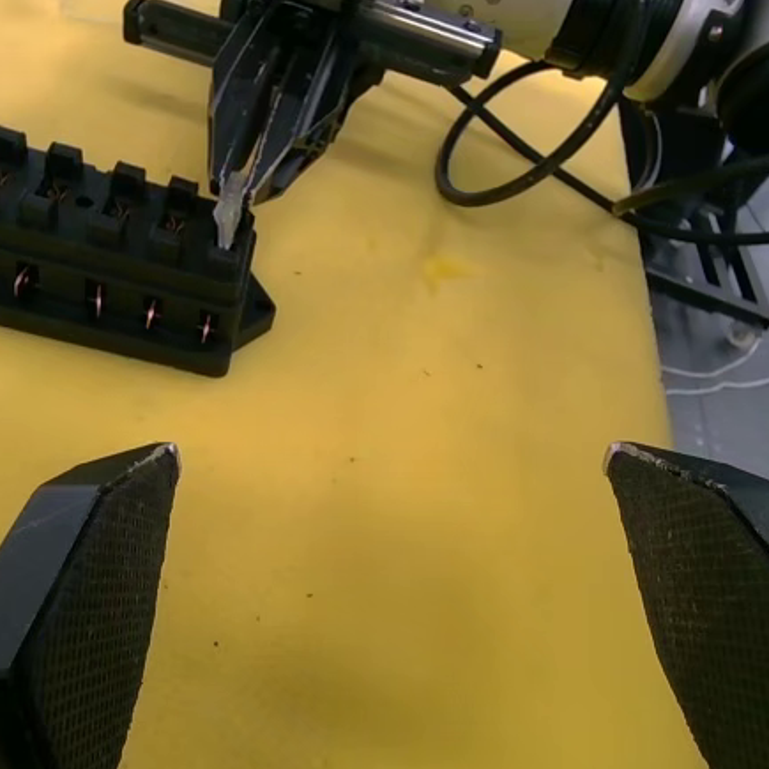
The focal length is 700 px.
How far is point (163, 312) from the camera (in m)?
0.184
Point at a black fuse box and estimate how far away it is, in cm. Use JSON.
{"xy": [2, 232], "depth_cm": 17.2}
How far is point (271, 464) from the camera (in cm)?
18.5
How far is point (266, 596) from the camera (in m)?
0.161
